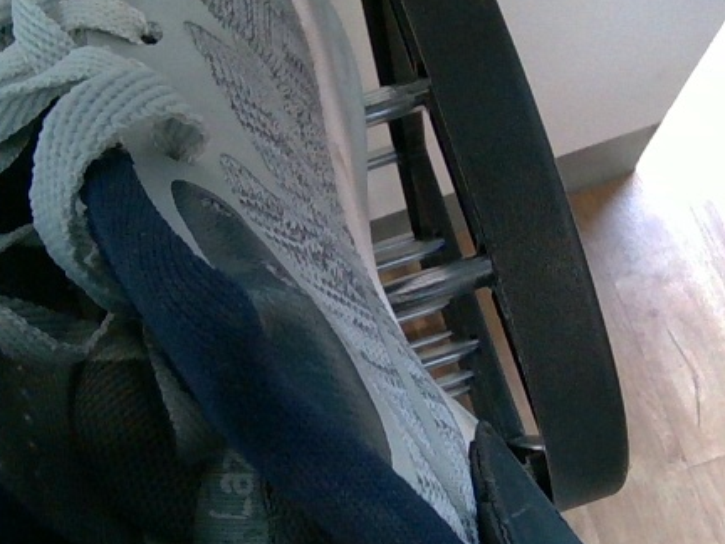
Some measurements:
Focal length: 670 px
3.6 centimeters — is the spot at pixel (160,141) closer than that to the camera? no
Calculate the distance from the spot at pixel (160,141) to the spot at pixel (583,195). around 69.6 centimeters
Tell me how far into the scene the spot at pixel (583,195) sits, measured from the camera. around 72.0 centimeters
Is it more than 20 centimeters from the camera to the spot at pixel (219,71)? no
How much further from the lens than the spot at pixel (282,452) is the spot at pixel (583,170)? around 59.9 centimeters
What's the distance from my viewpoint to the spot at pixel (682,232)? around 69.4 centimeters
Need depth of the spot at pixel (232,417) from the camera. around 6.4 centimeters
